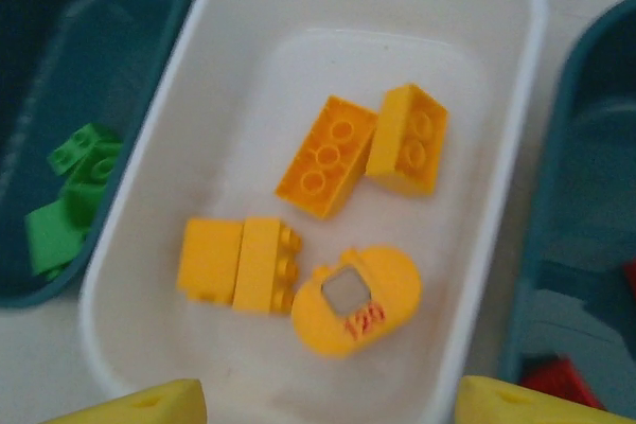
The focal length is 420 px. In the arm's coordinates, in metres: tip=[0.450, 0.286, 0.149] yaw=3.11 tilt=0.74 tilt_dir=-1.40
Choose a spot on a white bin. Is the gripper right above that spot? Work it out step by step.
White bin: at (463, 215)
Going straight down, the gripper lands at: (373, 376)
Gap right in the picture ≈ 0.051 m
Gap up in the picture ≈ 0.080 m
Picture right, in the arm's axes = (cos(yaw), sin(yaw)) = (cos(3.11), sin(3.11)) = (-1.000, 0.032)
Picture up, in the arm's axes = (-sin(yaw), cos(yaw)) = (-0.032, -1.000)
Move = gap right × picture right + gap up × picture up = 0.051 × (-1.000, 0.032) + 0.080 × (-0.032, -1.000) = (-0.054, -0.078) m
New position = tip + move = (0.450, 0.286) + (-0.054, -0.078) = (0.396, 0.208) m
Distance to move = √((-0.054)² + (-0.078)²) = 0.095 m
Lined up (within 0.02 m)? 0.095 ≥ 0.02, so no
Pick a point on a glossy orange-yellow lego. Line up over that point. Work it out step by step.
Glossy orange-yellow lego: at (329, 157)
Going straight down, the gripper lands at: (373, 376)
Gap right in the picture ≈ -0.018 m
Gap up in the picture ≈ 0.113 m
Picture right, in the arm's axes = (cos(yaw), sin(yaw)) = (cos(3.11), sin(3.11)) = (-1.000, 0.032)
Picture up, in the arm's axes = (-sin(yaw), cos(yaw)) = (-0.032, -1.000)
Move = gap right × picture right + gap up × picture up = -0.018 × (-1.000, 0.032) + 0.113 × (-0.032, -1.000) = (0.014, -0.114) m
New position = tip + move = (0.450, 0.286) + (0.014, -0.114) = (0.464, 0.172) m
Distance to move = √(0.014² + (-0.114)²) = 0.115 m
Lined up before moving (within 0.02 m)? 0.115 ≥ 0.02, so no
